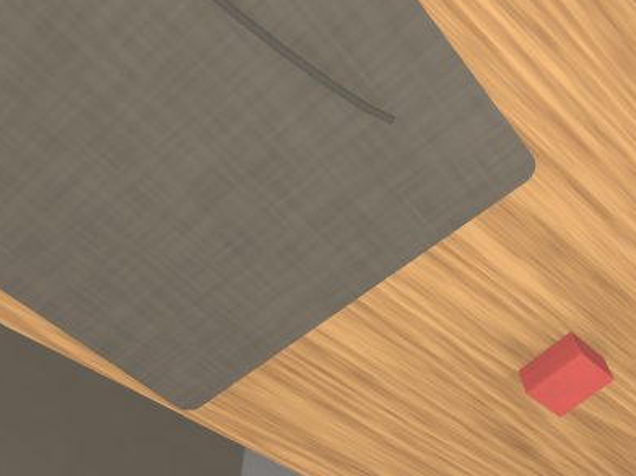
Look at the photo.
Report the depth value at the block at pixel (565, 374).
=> 385 millimeters
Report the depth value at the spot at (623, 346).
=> 399 millimeters
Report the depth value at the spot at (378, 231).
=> 356 millimeters
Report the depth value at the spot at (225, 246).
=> 363 millimeters
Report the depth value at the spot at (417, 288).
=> 378 millimeters
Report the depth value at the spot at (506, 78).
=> 309 millimeters
